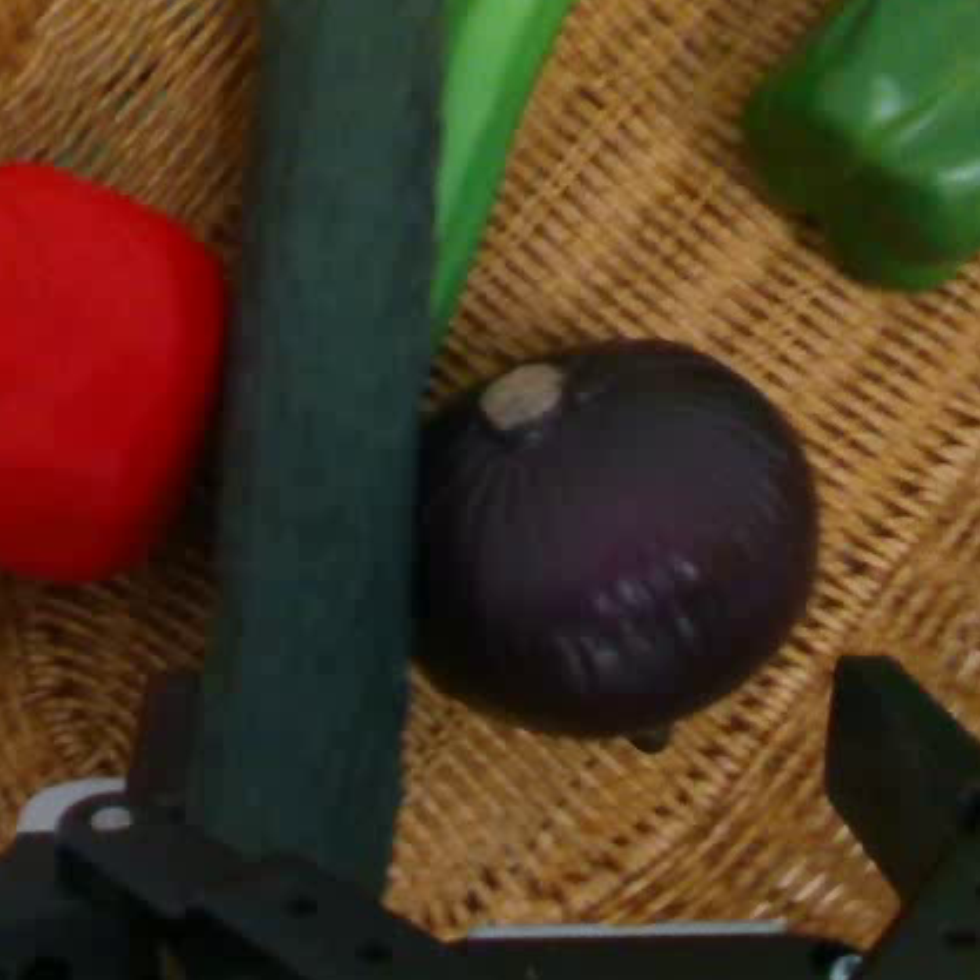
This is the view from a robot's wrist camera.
### As the camera sees it, on which side, left or right, is the round dark purple eggplant-like ball free to be touched without a sideways swipe also catching the blocky glossy green bell pepper at (887, 130)?
Left

### Using screen coordinates where y increases downward, is the dy needed to move a cursor from the round dark purple eggplant-like ball to the blocky glossy green bell pepper at (887, 130) positive or negative?
Negative

### If y increases upward from the bottom of the image, is the y of the blocky glossy green bell pepper at (887, 130) minus the y of the round dark purple eggplant-like ball positive or negative?
Positive

### If you faced the camera, which of your ears, right or left, would be farther from the blocky glossy green bell pepper at (887, 130)?
Right

